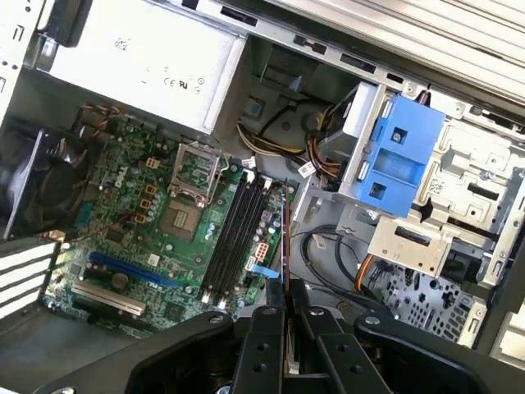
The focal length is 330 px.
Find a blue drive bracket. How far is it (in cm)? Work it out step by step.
Location: (404, 137)
Endpoints: (376, 207), (417, 103)
Apparent span = sqrt((417 - 376)**2 + (207 - 103)**2) = 112 px
Real span ~ 8.1 cm
Depth = focal length * real span / apparent span = 330 * 8.1 / 112 = 23.9 cm
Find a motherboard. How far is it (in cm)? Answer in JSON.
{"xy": [174, 240], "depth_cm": 39.0}
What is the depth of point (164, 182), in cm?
38.6
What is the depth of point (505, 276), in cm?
24.3
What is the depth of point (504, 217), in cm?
24.9
